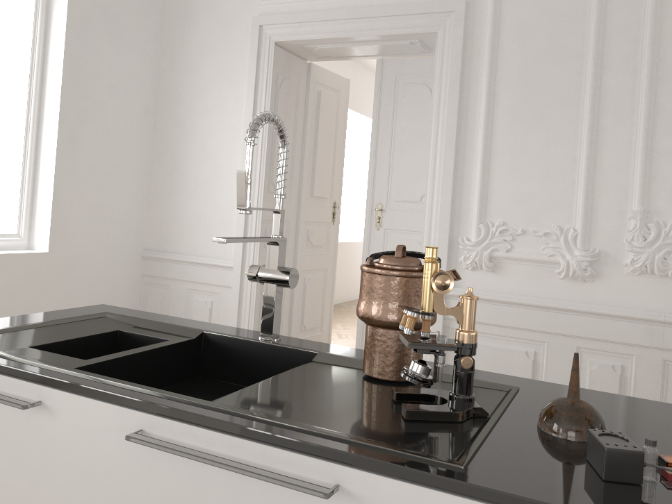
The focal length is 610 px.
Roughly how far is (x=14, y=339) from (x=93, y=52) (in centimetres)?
331

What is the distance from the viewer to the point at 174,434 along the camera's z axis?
1.04 meters

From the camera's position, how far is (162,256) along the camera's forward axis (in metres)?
4.73

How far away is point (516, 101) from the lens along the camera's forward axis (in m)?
3.61

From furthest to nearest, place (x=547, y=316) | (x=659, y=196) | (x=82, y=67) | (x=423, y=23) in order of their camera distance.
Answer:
1. (x=82, y=67)
2. (x=423, y=23)
3. (x=547, y=316)
4. (x=659, y=196)

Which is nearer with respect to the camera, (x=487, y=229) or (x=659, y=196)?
(x=659, y=196)

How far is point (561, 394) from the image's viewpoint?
1286mm

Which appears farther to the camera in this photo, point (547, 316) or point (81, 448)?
point (547, 316)

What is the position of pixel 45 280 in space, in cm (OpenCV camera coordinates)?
(-190, 18, 407)

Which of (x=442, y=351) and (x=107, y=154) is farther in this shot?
(x=107, y=154)

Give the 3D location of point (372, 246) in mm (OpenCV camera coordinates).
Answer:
(278, -46, 4639)

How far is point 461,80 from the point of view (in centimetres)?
373

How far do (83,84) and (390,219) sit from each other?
235 cm

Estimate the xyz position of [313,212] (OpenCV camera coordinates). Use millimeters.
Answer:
(-184, -333, 5091)

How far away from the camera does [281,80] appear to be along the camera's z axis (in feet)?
14.8

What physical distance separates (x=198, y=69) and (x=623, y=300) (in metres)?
3.34

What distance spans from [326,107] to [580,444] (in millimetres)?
4357

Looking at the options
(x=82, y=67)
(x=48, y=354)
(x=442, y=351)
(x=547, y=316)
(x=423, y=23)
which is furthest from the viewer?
(x=82, y=67)

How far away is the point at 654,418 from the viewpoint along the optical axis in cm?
117

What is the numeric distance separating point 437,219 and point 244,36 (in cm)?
199

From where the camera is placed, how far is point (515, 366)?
3.65m

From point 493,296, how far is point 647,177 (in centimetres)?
108

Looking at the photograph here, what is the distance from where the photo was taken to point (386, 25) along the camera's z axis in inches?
155
